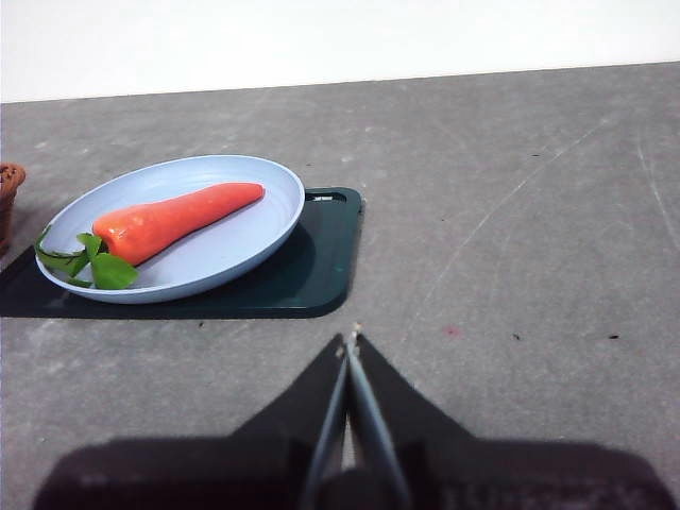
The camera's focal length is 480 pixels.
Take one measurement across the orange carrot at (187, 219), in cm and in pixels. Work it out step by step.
Actual span ≈ 12.8 cm
Endpoints: (105, 243), (255, 200)
Span in pixels = √((255 - 105)² + (243 - 200)²) = 156 px
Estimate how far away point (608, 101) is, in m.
0.56
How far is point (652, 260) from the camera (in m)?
0.32
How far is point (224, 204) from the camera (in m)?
0.40
